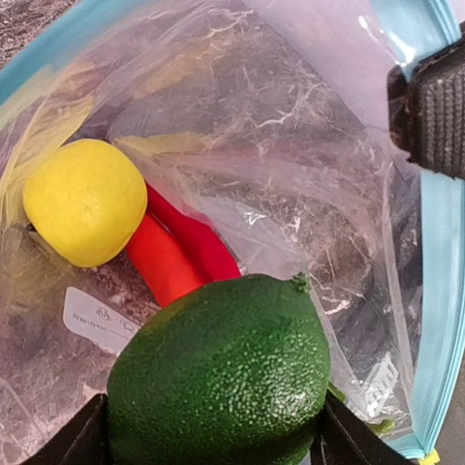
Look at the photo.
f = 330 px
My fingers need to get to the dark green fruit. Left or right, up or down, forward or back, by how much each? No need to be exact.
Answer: The dark green fruit is 0 in to the right, 1 in up and 0 in back.
